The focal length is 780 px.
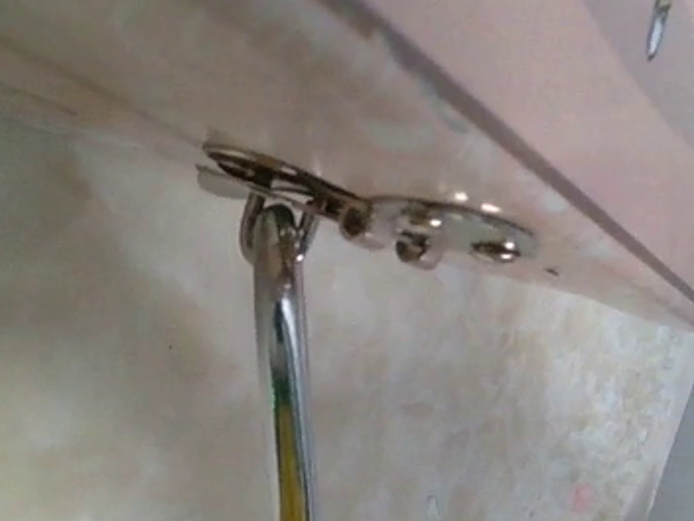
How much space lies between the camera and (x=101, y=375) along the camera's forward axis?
138 mm

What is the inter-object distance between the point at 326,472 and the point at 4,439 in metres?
0.102

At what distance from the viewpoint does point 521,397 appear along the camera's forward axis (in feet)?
1.053

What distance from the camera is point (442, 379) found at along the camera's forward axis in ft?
0.837

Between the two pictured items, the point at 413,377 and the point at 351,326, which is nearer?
the point at 351,326

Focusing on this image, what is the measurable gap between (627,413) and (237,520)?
37.4cm

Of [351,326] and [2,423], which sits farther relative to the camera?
[351,326]

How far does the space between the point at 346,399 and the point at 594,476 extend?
29.9cm

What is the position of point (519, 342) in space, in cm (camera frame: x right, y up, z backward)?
(6.7, -3.2, -30.5)

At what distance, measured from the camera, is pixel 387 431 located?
23.2 centimetres

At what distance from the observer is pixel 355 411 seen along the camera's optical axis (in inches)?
8.40

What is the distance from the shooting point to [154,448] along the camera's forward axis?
0.499 feet

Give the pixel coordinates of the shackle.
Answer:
(280, 366)

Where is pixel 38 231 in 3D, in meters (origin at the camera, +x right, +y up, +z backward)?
(-0.049, 0.005, -0.122)

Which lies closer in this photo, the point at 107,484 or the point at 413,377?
the point at 107,484

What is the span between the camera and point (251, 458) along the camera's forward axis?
0.585 ft

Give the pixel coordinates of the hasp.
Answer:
(363, 208)

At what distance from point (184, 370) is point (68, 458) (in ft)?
0.098

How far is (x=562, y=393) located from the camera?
366 millimetres
